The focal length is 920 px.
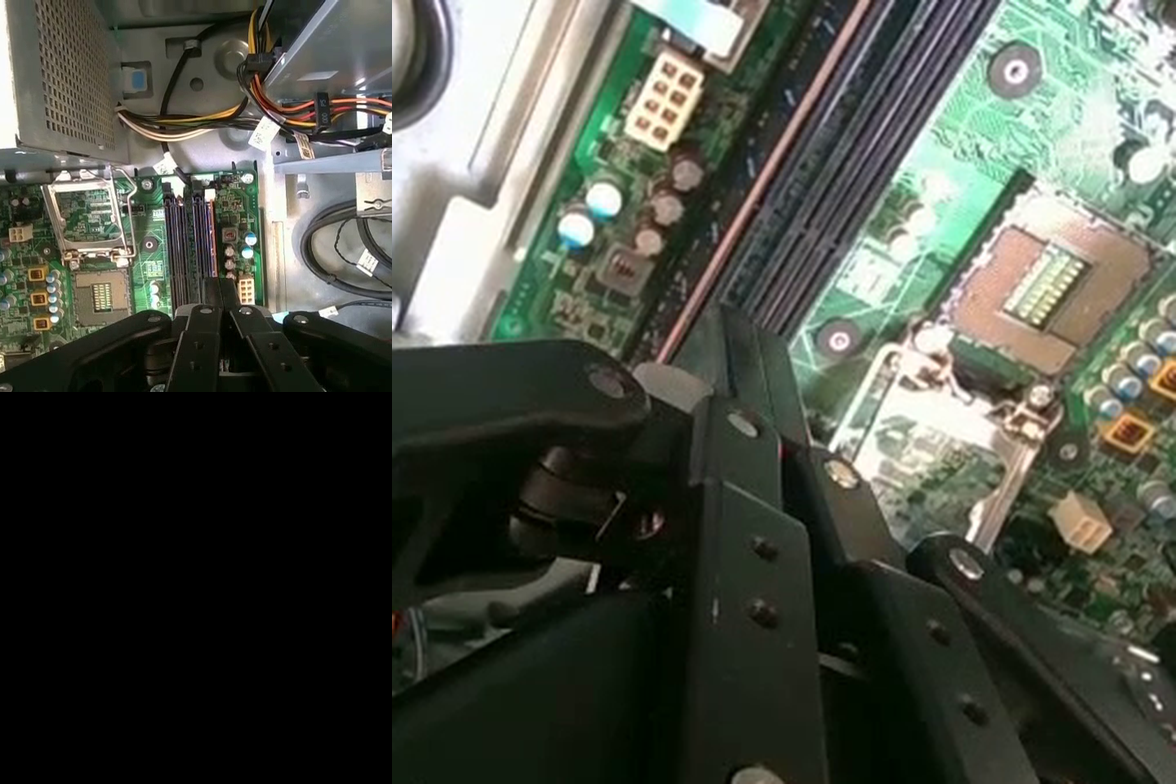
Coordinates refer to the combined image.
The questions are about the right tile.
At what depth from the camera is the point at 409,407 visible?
0.279ft

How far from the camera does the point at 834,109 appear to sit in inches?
8.01

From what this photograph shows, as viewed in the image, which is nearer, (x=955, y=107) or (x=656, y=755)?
(x=656, y=755)

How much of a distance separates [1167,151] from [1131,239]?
21 millimetres

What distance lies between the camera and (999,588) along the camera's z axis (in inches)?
4.57

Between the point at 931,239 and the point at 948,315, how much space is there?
2.0cm

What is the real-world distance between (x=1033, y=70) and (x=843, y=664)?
0.517 feet

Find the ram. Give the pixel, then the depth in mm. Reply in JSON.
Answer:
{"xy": [760, 181], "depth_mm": 180}

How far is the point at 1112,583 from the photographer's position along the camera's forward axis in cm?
28.5

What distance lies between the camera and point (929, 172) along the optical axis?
216mm

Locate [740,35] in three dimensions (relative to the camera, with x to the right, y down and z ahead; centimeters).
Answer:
(-0.9, -7.3, 18.7)

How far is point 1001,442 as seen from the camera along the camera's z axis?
24.9 cm

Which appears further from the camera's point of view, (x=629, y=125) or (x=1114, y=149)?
(x=1114, y=149)

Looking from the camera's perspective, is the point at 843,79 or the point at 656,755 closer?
the point at 656,755

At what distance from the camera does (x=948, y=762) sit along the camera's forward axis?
76 mm

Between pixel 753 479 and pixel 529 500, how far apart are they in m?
0.026

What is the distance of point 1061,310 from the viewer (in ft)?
0.772

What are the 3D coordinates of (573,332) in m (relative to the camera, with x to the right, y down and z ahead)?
(-0.054, -0.015, 0.229)
